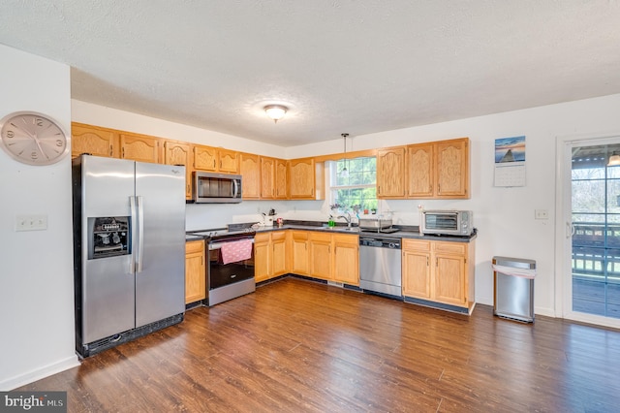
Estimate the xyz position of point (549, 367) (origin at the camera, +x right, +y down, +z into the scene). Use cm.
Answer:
(191, 128, 225)

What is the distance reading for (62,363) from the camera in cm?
227

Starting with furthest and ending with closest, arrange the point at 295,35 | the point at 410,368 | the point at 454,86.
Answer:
the point at 454,86 > the point at 410,368 > the point at 295,35

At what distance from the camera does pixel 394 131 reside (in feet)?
14.3

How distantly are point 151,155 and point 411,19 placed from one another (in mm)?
3108

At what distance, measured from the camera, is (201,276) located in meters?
3.61

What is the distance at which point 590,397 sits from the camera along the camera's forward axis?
1.92 metres

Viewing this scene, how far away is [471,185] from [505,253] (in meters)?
0.94

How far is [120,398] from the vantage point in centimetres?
193

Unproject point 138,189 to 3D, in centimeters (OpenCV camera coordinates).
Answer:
(-168, -17, 277)

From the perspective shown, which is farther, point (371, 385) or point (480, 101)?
point (480, 101)

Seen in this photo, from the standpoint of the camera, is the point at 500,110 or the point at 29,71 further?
the point at 500,110

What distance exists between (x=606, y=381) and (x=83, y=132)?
5.02 metres

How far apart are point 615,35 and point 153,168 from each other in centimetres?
388

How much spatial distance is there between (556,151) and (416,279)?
2.18m

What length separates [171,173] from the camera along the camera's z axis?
306 centimetres

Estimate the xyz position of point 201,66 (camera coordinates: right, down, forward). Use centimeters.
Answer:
(-89, -114, 230)

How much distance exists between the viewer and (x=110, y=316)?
2.60 meters

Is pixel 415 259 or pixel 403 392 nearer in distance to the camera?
pixel 403 392

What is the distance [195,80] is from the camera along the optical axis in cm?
257

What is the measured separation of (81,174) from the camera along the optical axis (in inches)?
96.6

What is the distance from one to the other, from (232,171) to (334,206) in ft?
6.14

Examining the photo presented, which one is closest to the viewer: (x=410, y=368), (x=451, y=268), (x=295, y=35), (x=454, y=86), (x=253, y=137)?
(x=295, y=35)
